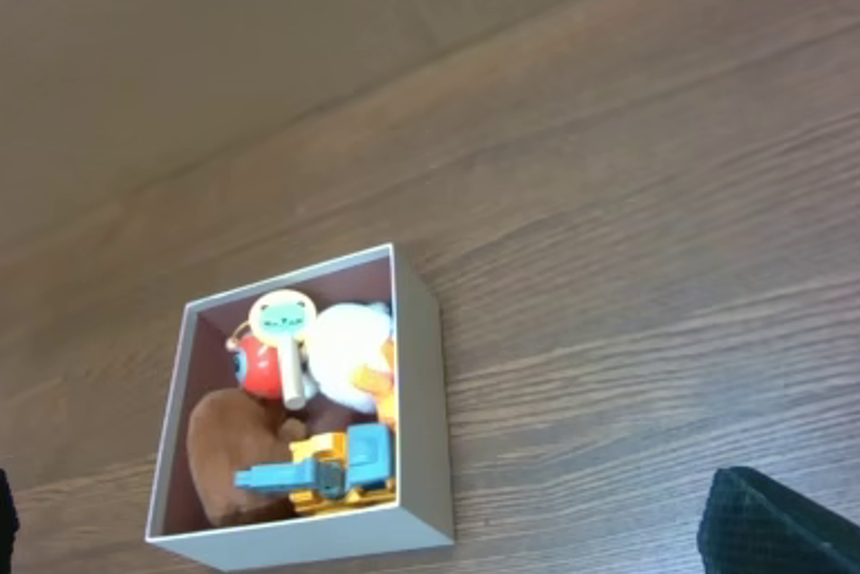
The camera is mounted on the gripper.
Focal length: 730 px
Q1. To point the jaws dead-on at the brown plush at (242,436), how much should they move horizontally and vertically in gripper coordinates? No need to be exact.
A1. The in-plane displacement from the gripper axis to the brown plush at (242,436) amounts to 8cm to the left and 27cm down.

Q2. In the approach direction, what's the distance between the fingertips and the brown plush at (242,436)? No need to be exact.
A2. The gripper's remaining advance to be level with the brown plush at (242,436) is 34cm.

